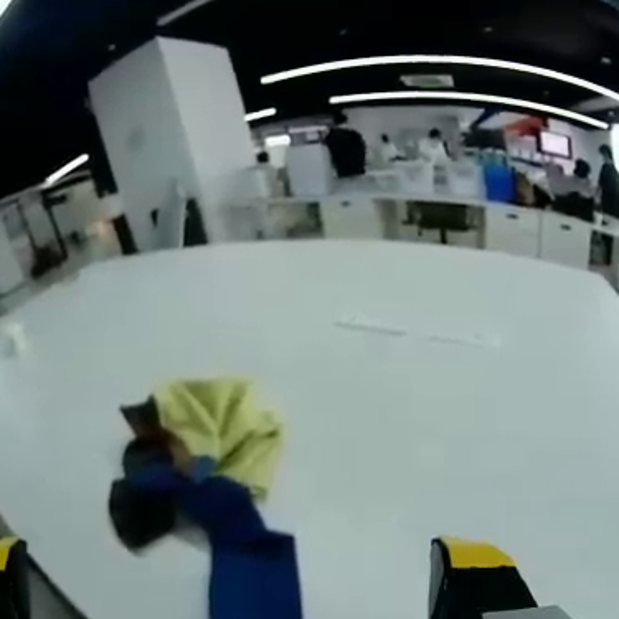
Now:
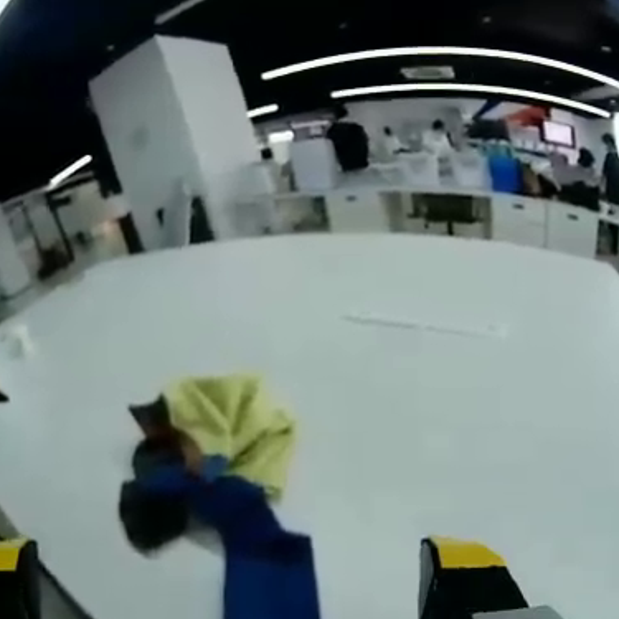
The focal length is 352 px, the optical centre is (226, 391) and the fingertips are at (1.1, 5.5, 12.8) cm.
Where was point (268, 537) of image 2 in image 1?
[253, 535]
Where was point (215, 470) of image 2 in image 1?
[203, 471]
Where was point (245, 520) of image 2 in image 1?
[231, 519]
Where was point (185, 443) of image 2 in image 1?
[174, 443]
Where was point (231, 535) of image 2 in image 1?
[218, 533]
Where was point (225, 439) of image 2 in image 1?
[213, 441]
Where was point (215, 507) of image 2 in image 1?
[202, 506]
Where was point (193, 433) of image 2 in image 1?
[182, 434]
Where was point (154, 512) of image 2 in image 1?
[143, 510]
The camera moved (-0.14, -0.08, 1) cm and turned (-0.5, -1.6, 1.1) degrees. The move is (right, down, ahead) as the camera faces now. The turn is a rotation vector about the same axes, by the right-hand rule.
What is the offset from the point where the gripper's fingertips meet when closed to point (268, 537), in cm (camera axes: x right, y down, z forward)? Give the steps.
Same point in image 1: (253, 535)
Lens distortion: small
Without the rotation = (253, 535) rotated by (0.5, 1.6, -1.1) degrees = (266, 531)
Parallax in y = 531 - 537 = -6 px, too small to triangulate
Estimated depth ~ 28.7 cm
Right of the camera ~ 3.6 cm
Down from the camera ~ 12.8 cm
Offset = (right, down, depth) - fingertips = (3.6, 12.8, 28.7) - (1.1, 5.5, 12.8) = (2.5, 7.3, 15.9) cm
Between the fingers? no
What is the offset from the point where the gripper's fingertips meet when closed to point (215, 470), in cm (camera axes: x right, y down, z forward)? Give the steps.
Same point in image 1: (203, 471)
Lens distortion: small
Without the rotation = (203, 471) rotated by (0.5, 1.6, -1.1) degrees = (214, 468)
Parallax in y = 468 - 470 = -2 px, too small to triangulate
Estimated depth ~ 31.7 cm
Right of the camera ~ -1.1 cm
Down from the camera ~ 7.3 cm
Offset = (right, down, depth) - fingertips = (-1.1, 7.3, 31.7) - (1.1, 5.5, 12.8) = (-2.2, 1.8, 18.9) cm
Between the fingers? no
